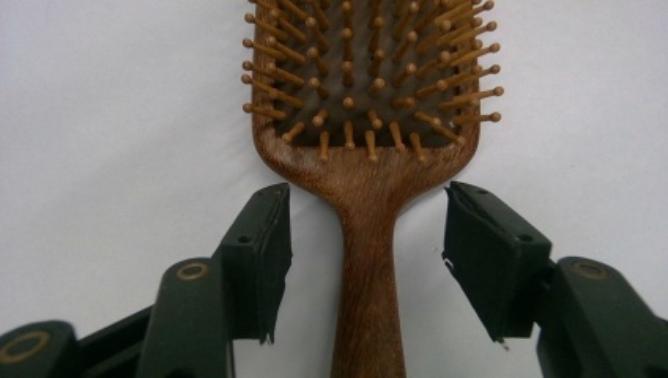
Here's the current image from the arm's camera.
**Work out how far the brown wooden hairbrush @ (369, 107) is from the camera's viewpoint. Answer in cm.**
11.2

